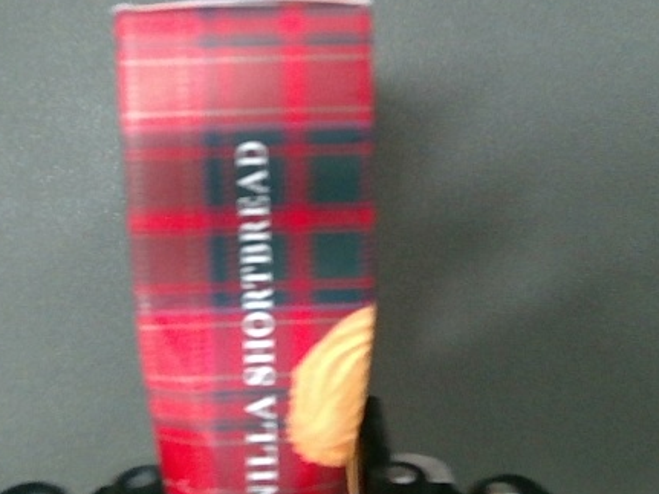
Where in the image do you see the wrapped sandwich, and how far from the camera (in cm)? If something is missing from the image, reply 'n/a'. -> n/a
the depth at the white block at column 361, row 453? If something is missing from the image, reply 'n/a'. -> n/a
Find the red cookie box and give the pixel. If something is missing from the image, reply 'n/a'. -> column 249, row 253
